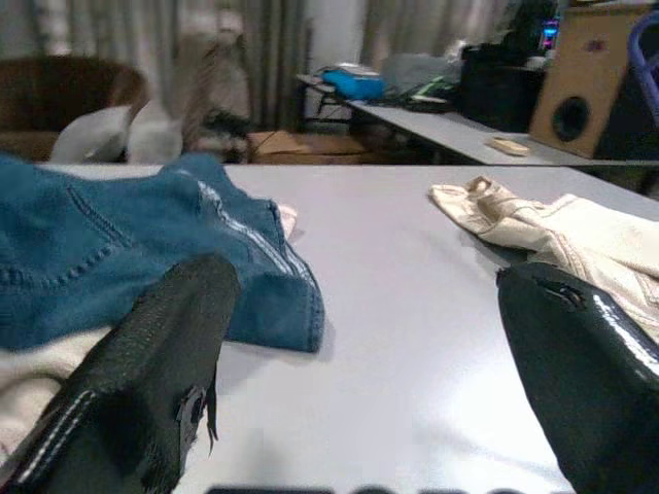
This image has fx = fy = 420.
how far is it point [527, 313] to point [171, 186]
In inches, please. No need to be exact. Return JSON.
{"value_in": 13}
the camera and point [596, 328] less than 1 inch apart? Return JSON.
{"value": false}
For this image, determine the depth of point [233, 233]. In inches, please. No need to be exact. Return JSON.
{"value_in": 15}
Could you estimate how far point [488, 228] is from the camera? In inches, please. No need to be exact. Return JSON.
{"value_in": 20}
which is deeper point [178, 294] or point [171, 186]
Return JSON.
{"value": "point [171, 186]"}
